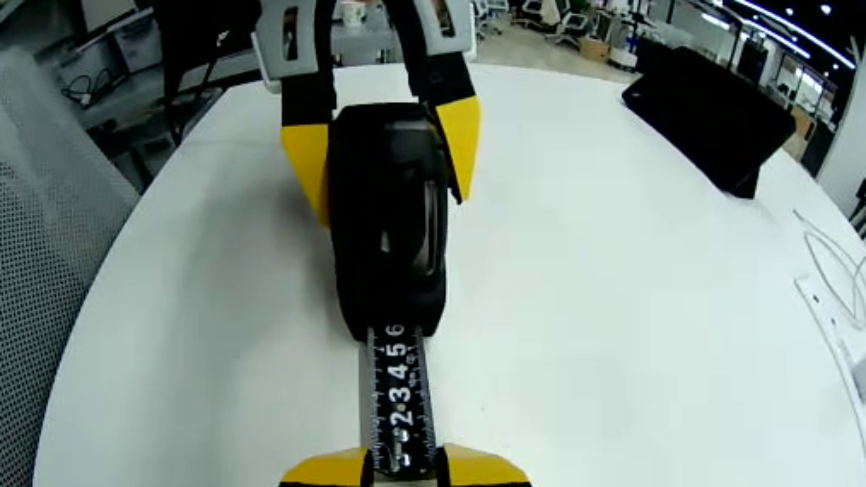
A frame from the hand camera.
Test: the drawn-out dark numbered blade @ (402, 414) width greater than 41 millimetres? No.
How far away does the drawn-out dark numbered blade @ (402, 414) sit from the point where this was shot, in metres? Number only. 0.127
